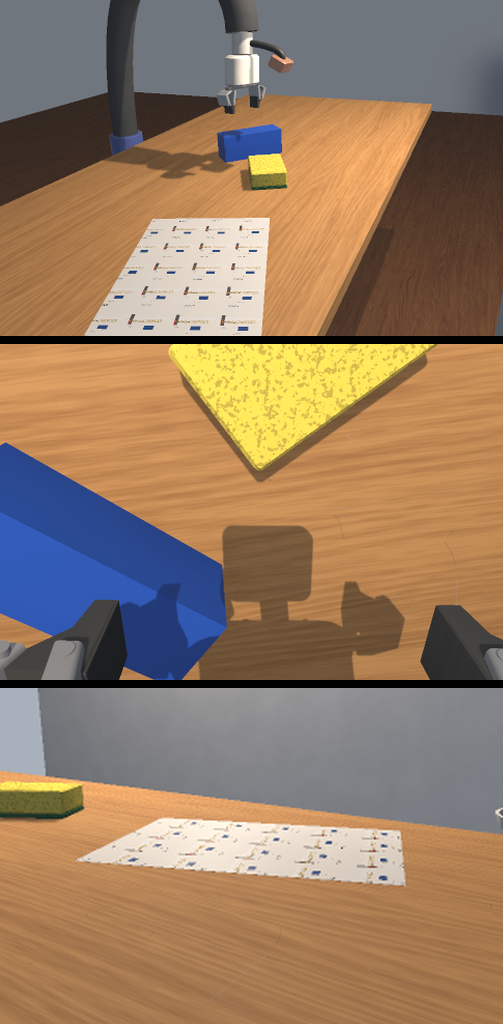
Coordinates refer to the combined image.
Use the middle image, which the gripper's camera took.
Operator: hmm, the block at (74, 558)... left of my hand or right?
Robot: left
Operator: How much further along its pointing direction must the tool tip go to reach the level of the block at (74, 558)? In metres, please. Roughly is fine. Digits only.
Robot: 0.07
